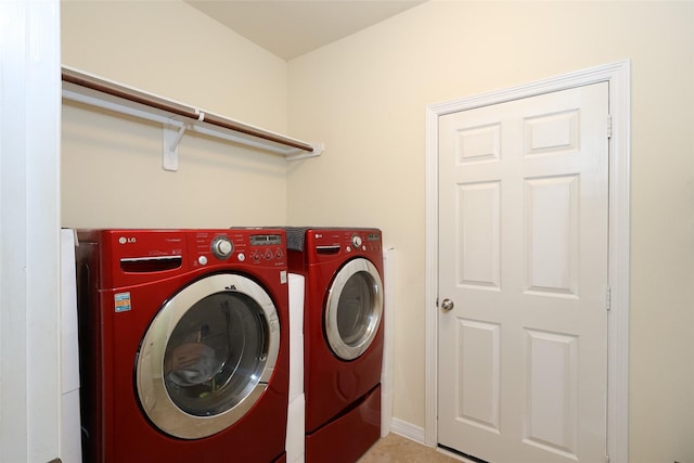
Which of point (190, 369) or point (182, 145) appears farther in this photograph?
point (182, 145)

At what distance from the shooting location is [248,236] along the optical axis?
1268 mm

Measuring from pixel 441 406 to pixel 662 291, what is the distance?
121 centimetres

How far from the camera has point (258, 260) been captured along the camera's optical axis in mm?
1281

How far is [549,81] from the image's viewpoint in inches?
63.9

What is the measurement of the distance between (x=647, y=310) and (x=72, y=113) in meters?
2.70

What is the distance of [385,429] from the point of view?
6.77 feet

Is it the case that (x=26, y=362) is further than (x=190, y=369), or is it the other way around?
(x=190, y=369)

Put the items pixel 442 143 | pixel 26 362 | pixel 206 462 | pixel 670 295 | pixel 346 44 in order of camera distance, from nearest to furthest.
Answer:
pixel 26 362, pixel 206 462, pixel 670 295, pixel 442 143, pixel 346 44

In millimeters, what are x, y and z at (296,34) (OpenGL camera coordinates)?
(-345, 1350, -2295)

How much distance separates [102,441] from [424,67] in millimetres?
2220

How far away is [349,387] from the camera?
1771 millimetres

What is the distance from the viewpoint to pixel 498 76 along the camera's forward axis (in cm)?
177

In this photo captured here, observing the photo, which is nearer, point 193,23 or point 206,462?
point 206,462

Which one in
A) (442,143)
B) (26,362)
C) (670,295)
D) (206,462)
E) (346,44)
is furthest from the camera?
(346,44)

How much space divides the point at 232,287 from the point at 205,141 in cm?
127

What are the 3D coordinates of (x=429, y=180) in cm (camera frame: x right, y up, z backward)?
(49, 30, -197)

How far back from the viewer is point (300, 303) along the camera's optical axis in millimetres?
1521

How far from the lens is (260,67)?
8.04ft

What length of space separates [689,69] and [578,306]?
3.51 feet

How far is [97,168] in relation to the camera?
1637mm

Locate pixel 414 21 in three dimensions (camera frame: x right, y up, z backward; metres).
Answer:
(0.41, 1.28, -2.04)

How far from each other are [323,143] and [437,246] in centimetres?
112
